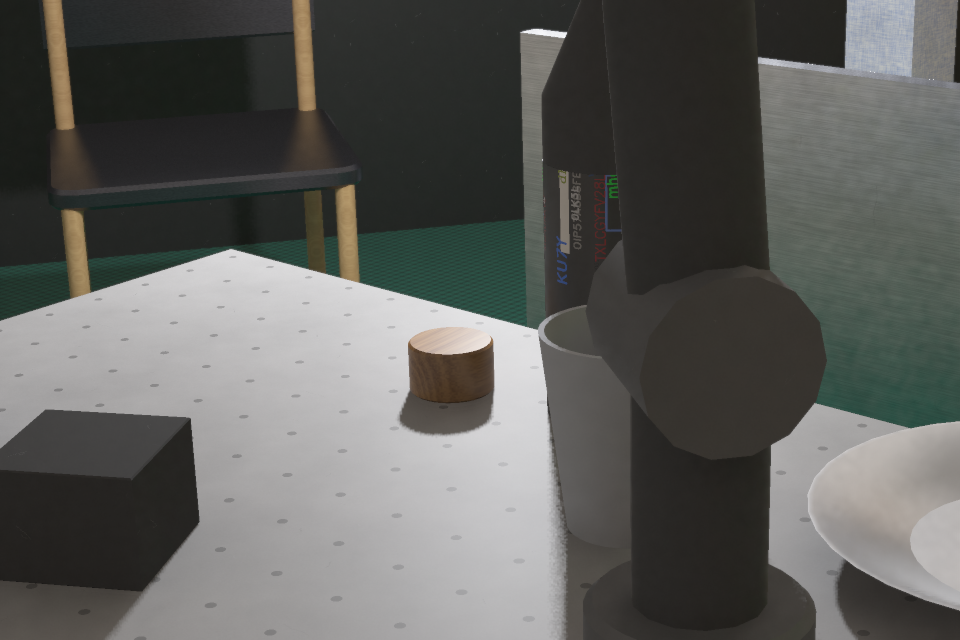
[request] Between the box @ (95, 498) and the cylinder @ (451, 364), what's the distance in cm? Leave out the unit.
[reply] 27.8
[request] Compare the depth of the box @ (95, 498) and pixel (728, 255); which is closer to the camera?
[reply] pixel (728, 255)
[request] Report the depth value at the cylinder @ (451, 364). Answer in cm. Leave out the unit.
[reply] 108.1
